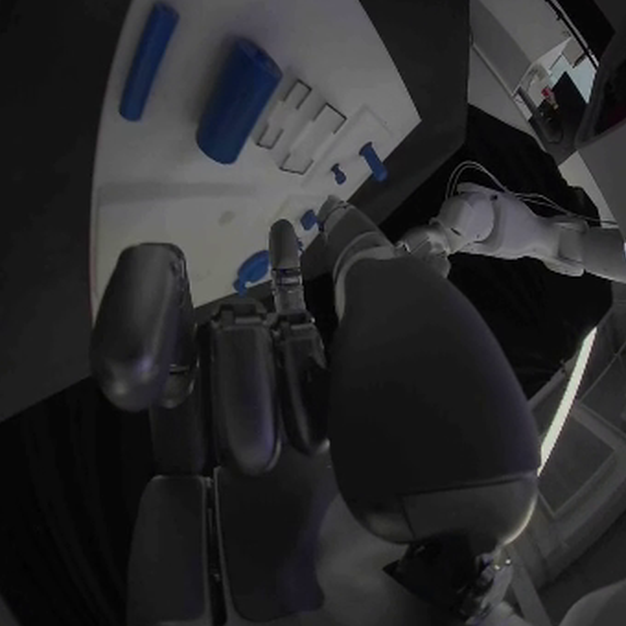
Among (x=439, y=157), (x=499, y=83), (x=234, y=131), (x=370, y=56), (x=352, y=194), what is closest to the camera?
(x=234, y=131)

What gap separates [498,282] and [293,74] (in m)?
1.328

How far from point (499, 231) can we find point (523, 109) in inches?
60.54

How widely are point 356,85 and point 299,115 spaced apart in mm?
70

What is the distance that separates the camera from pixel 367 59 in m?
0.172

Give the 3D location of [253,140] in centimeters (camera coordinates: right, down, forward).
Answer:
(-5.0, -10.9, 17.7)

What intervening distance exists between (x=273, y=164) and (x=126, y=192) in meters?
0.140

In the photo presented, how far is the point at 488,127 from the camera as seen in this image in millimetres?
1036

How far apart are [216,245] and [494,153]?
150.7 centimetres

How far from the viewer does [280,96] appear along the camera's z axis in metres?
0.157

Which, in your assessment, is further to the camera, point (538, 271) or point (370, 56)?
point (538, 271)

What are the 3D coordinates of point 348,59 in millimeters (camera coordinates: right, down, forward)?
(26, -169, 163)

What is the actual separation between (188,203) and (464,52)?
373 mm

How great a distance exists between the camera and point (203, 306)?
39.4 cm

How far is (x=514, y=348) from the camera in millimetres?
1028

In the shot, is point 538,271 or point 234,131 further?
point 538,271

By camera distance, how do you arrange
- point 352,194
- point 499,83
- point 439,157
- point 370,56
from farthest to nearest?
1. point 499,83
2. point 439,157
3. point 352,194
4. point 370,56

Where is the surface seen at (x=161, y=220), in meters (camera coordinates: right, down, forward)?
(-0.124, -0.057, 0.176)

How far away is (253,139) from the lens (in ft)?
0.576

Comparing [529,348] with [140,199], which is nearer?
[140,199]

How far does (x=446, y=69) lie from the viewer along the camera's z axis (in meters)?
0.237

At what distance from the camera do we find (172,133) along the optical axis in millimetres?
133

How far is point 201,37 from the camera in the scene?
9.4 centimetres
